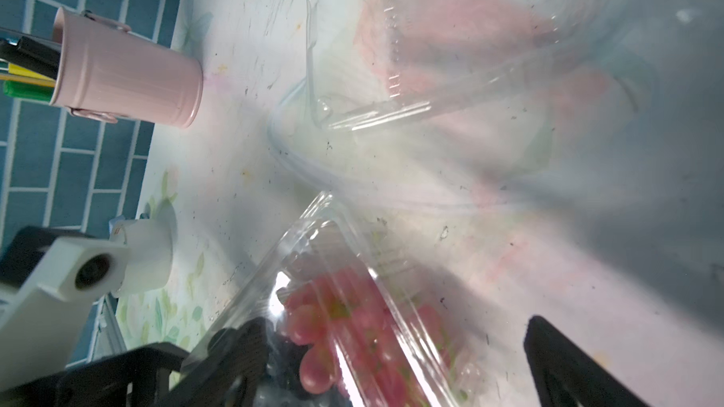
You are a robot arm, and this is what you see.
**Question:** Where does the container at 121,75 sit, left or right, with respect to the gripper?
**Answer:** left

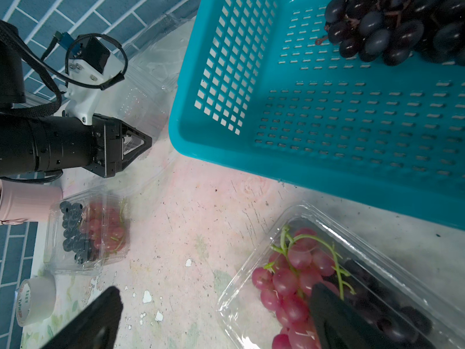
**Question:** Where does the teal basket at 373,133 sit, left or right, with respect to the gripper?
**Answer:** right

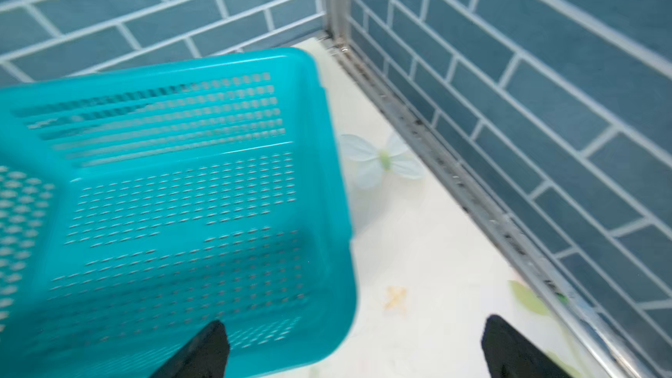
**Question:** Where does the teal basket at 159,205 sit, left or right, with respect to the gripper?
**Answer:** left

